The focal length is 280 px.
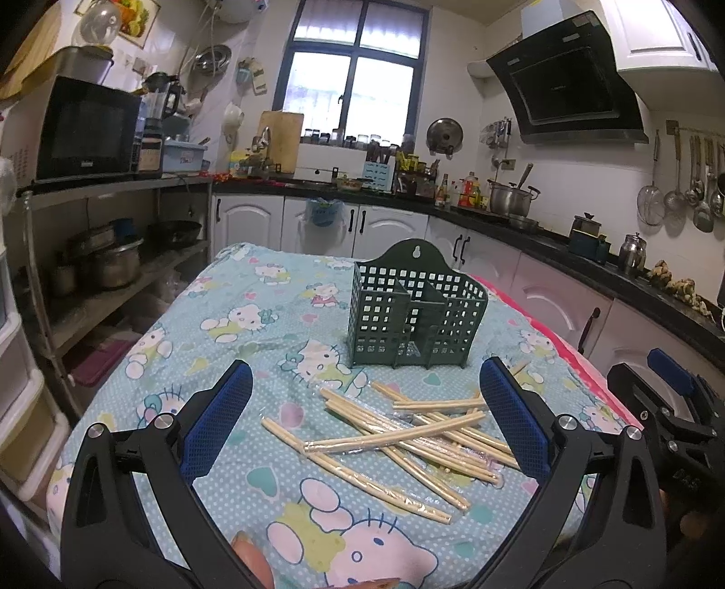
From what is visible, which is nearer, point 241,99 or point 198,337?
point 198,337

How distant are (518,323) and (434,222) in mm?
1062

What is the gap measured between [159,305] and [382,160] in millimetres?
1743

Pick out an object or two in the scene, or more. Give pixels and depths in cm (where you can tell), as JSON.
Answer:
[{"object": "Hello Kitty tablecloth", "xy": [235, 317], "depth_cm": 42.2}, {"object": "green holder", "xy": [414, 312]}]

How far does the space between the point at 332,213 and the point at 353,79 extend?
4.436 ft

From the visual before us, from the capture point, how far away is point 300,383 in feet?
1.000

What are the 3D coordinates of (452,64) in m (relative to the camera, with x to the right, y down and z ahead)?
(0.761, -1.882, 1.683)

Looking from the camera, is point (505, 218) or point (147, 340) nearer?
point (147, 340)

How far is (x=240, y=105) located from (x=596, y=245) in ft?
7.391

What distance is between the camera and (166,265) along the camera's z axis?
37.87 inches

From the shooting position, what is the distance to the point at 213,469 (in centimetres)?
17.4

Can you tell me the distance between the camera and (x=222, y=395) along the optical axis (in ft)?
0.266

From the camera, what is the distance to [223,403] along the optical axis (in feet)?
0.266

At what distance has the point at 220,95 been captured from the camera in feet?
4.361

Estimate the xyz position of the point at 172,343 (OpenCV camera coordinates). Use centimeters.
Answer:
(-26.4, 7.6, 32.0)

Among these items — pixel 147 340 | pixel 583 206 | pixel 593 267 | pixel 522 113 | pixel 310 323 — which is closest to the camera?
pixel 147 340

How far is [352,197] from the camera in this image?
147.6 cm

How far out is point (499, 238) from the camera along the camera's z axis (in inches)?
36.15
